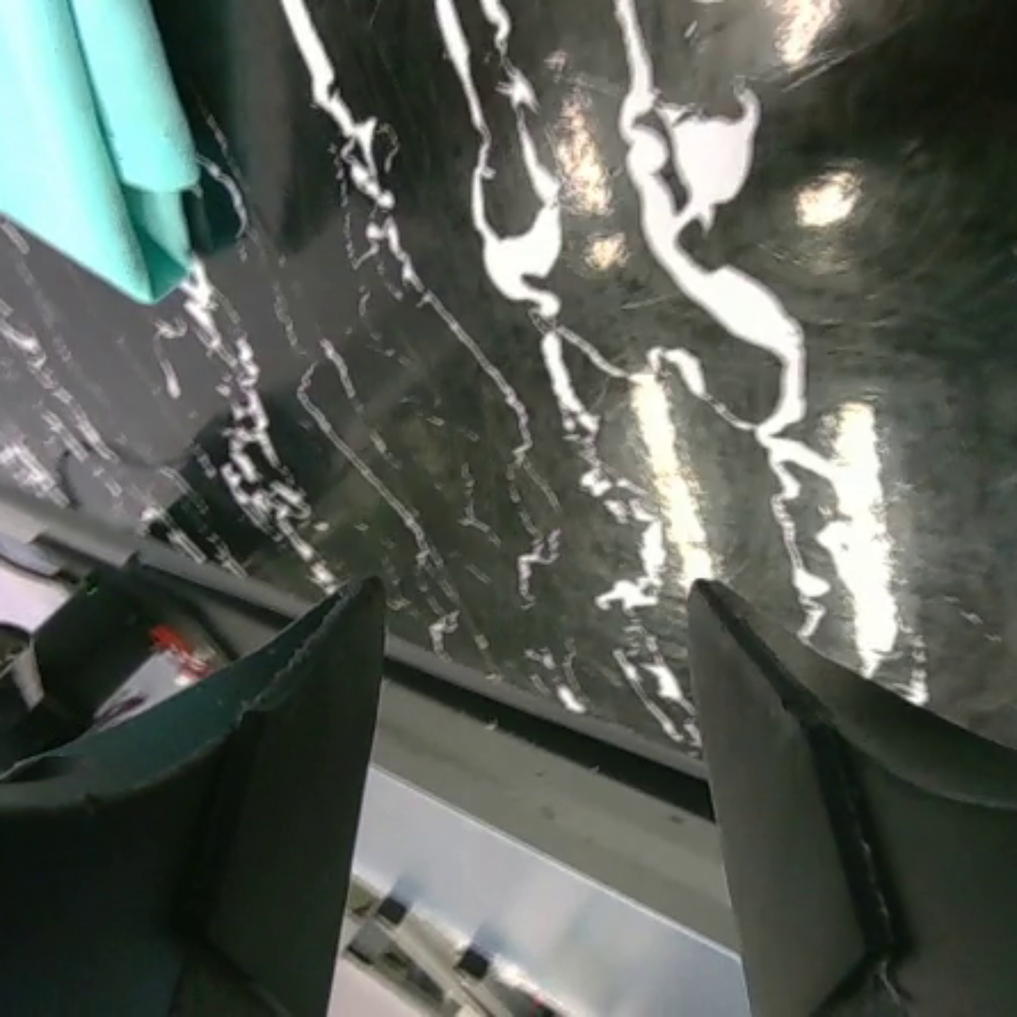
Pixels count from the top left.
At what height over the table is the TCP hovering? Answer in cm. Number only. 5.3
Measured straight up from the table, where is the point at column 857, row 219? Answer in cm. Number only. 0.0
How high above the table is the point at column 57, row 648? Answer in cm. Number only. 5.7
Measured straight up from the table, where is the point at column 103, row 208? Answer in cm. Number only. 2.2
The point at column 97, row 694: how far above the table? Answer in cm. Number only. 6.1
